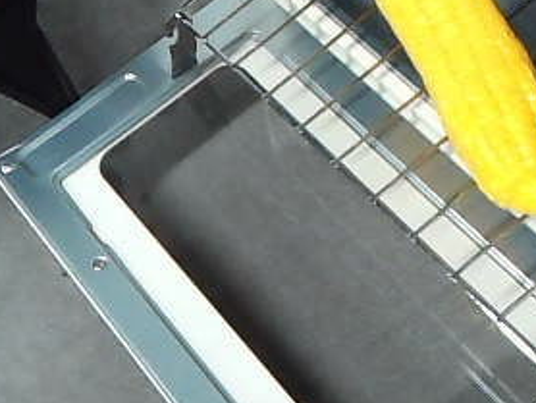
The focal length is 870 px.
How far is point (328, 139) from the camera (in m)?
0.416
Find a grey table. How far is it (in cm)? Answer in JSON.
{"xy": [120, 398], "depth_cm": 41.5}
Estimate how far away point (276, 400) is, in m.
0.365
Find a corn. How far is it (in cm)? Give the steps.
Location: (465, 58)
Opposite edges: (428, 91), (522, 42)
Size in the image = √((522 − 428)² + (91 − 42)²) = 106 px
Real size ≈ 4.0 cm
Distance from the camera = focal length × real size / size in the image = 870 × 4.0 / 106 = 32.8 cm
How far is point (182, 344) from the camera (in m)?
0.380
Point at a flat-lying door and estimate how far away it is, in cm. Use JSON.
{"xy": [272, 251], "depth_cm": 43.0}
